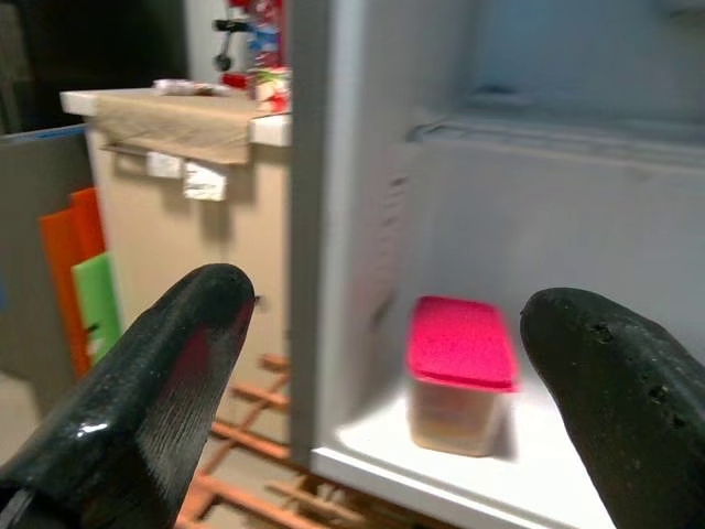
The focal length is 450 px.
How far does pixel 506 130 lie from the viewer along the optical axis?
0.33 m

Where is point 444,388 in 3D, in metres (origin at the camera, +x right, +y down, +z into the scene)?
(0.054, 0.075, 0.258)

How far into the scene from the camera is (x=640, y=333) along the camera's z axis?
71 mm

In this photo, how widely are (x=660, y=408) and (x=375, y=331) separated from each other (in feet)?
0.84

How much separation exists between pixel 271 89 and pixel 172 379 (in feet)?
2.40

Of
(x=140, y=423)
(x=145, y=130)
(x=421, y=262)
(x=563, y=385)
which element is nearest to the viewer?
(x=140, y=423)

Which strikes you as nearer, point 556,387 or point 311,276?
point 556,387

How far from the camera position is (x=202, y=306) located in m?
0.08

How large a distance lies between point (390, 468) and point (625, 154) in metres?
0.25

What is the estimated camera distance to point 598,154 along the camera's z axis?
0.29 metres

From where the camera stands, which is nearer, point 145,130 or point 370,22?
point 370,22

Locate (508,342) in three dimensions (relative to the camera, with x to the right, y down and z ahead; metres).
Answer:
(0.100, 0.053, 0.282)

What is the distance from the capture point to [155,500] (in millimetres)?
63

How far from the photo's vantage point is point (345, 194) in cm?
22.4

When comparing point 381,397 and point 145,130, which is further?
point 145,130

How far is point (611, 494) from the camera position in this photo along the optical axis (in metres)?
0.07

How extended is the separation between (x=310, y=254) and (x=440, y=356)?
0.10 meters

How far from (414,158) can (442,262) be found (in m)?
0.12

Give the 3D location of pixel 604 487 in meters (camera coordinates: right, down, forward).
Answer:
(0.043, 0.038, 0.074)

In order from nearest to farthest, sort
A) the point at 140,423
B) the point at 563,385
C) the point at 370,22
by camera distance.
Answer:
1. the point at 140,423
2. the point at 563,385
3. the point at 370,22

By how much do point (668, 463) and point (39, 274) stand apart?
101.0 centimetres

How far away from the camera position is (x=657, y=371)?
0.06 meters

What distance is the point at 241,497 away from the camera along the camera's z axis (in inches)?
11.41
